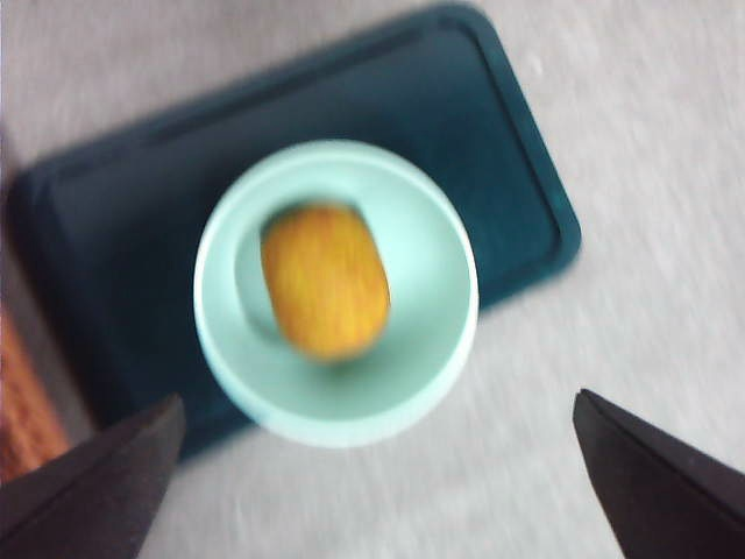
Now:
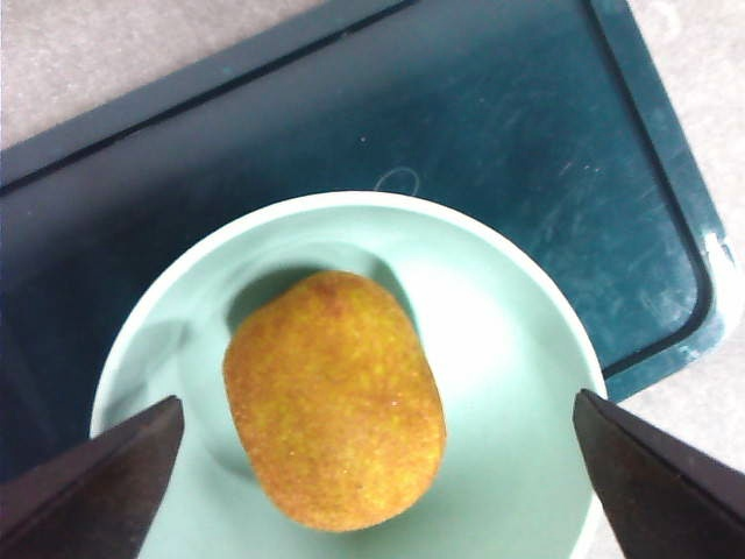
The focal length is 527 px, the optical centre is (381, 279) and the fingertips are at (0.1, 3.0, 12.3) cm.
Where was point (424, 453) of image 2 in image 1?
[376, 308]
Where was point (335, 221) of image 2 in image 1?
[330, 173]
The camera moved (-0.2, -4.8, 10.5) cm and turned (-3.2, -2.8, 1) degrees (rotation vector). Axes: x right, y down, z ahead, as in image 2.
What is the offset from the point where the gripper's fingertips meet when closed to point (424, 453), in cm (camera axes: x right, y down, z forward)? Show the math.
Same point in image 1: (376, 308)
Lens distortion: small
Corrected for the turn = (376, 308) rotated by (3.2, 2.8, -1) degrees = (402, 278)
Shift in y = 278 - 453 = -175 px
Pixels from centre = 278 - 279 = -1 px
Depth = (focal length × move down - pixels from centre × move ahead) / shift = (527 × (-4.8) - (-1) × 10.5) / (-175) = (-2529.6 - (-10.5)) / (-175) = -2519.1 / (-175) = 14.4 cm
Right of the camera = (x - centre x) × depth / focal length = (424 - 381) × 14.4 / 527 = 1.2 cm
Down from the camera = (y - centre y) × depth / focal length = (453 - 279) × 14.4 / 527 = 4.8 cm
From the fingertips = (right, down, depth) - fingertips = (1.2, 4.8, 14.4) - (0.1, 3.0, 12.3) = (1.1, 1.8, 2.1) cm
Between the fingers? no
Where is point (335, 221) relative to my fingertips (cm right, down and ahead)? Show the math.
Same point in image 1: (330, 173)
Lens distortion: small
Corrected for the turn = (330, 173) rotated by (3.2, 2.8, -1) degrees = (353, 143)
Shift in y = 143 - 221 = -78 px
Pixels from centre = 143 - 279 = -136 px
Depth = (focal length × move down - pixels from centre × move ahead) / shift = (527 × (-4.8) - (-136) × 10.5) / (-78) = (-2529.6 - (-1428)) / (-78) = -1101.6 / (-78) = 14.1 cm
Right of the camera = (x - centre x) × depth / focal length = (335 - 381) × 14.1 / 527 = -1.2 cm
Down from the camera = (y - centre y) × depth / focal length = (221 - 279) × 14.1 / 527 = -1.6 cm
From the fingertips = (right, down, depth) - fingertips = (-1.2, -1.6, 14.1) - (0.1, 3.0, 12.3) = (-1.3, -4.6, 1.8) cm
Between the fingers? no
